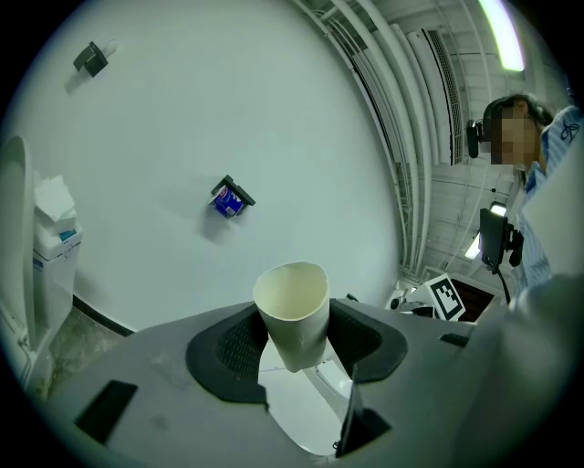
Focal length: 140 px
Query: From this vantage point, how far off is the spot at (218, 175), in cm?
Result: 56.1cm
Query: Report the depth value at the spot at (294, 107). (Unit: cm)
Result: 65.5cm
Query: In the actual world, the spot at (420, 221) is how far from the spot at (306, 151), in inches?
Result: 90.4in
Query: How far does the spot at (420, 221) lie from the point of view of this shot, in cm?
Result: 181.0cm
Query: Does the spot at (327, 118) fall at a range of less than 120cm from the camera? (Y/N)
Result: Y
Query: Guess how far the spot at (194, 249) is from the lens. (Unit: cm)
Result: 57.4cm
